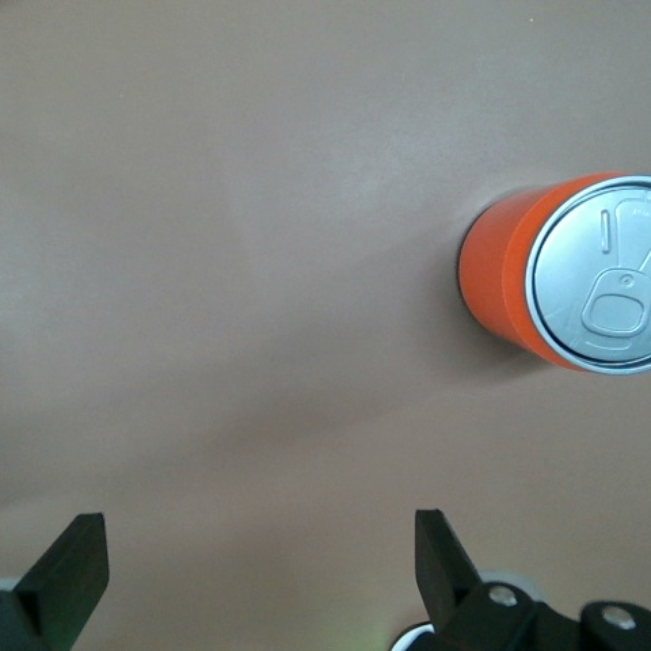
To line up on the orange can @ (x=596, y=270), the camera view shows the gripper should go up.
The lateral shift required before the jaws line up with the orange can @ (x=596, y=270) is 261 millimetres right.
